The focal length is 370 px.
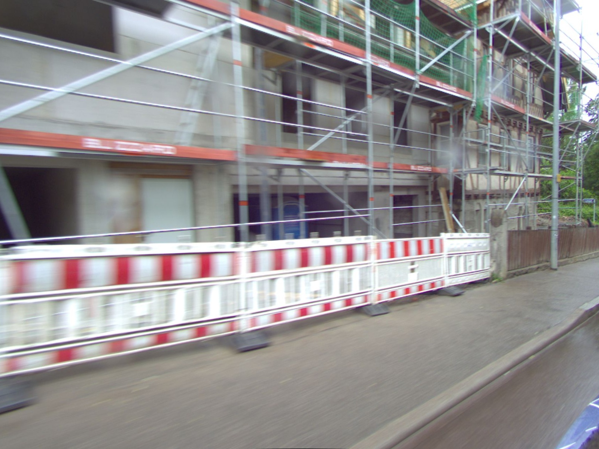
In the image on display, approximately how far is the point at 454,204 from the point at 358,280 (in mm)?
5455

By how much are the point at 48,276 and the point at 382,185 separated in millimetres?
9912

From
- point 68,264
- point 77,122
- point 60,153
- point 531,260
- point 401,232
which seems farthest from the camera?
point 401,232

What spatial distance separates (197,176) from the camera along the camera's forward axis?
23.5ft

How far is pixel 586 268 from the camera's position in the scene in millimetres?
10454

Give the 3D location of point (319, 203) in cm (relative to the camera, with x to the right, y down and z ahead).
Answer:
(73, -75, 1354)

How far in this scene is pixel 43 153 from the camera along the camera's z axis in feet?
15.0

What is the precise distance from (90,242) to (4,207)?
35.2ft

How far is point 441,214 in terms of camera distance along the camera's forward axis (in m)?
12.9

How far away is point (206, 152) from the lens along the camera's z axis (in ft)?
17.5

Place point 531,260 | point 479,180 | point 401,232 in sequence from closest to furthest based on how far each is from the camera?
point 531,260 → point 479,180 → point 401,232

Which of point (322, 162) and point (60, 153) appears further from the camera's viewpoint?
point (322, 162)

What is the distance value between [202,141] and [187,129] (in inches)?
12.1

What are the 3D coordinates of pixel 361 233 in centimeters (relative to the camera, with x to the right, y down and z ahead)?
(200, 27, 1200)

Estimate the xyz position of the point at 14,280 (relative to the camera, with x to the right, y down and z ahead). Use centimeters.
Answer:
(-221, 42, 291)

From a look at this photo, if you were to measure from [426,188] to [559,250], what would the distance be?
4379mm

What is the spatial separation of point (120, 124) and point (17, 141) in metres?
1.62

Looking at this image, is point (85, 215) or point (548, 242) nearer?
point (85, 215)

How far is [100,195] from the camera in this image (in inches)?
240

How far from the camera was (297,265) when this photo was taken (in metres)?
4.62

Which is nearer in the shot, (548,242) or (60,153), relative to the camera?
(60,153)

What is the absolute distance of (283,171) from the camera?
886 centimetres

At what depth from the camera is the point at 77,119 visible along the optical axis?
199 inches
